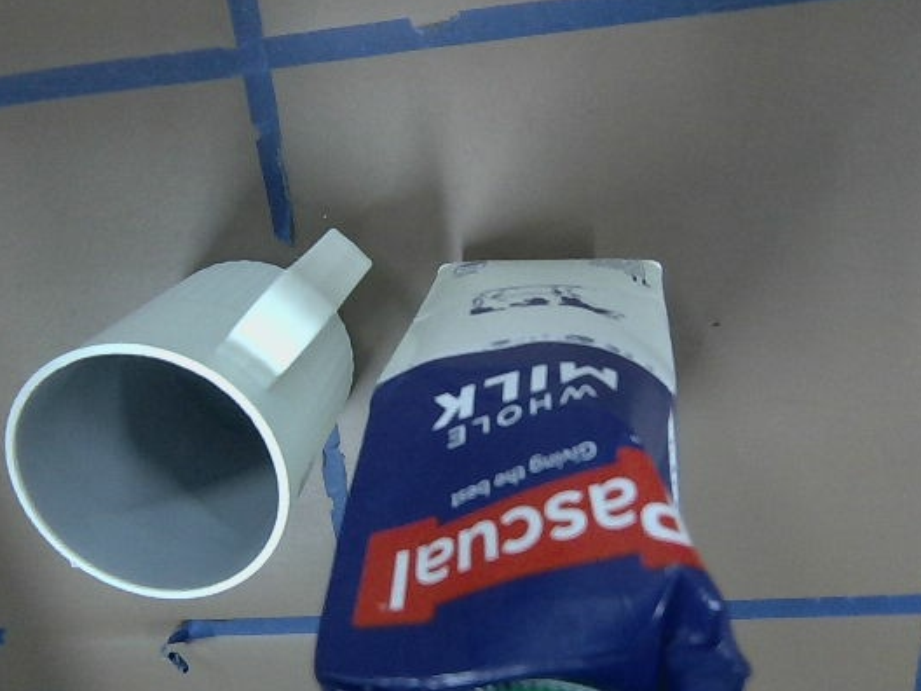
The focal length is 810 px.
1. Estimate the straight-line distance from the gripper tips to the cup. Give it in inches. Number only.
6.9
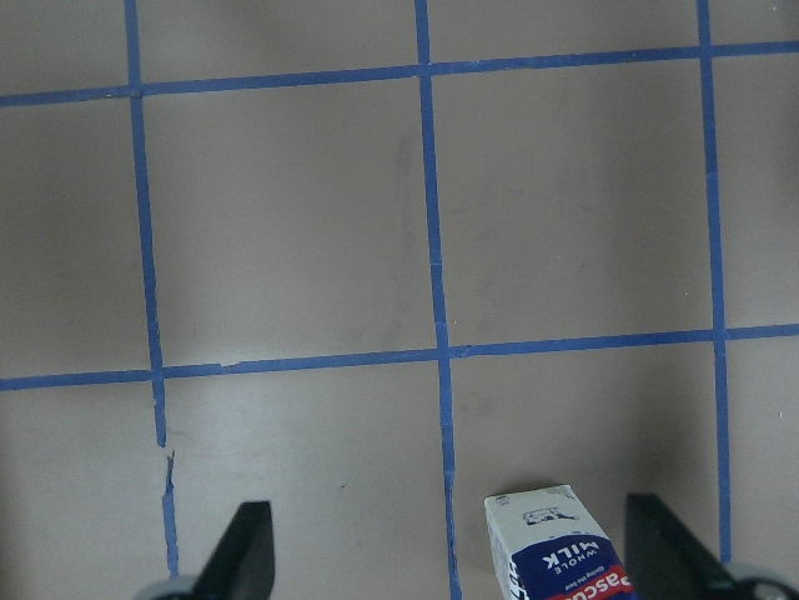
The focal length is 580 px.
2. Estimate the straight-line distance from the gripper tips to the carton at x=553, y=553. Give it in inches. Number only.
10.2
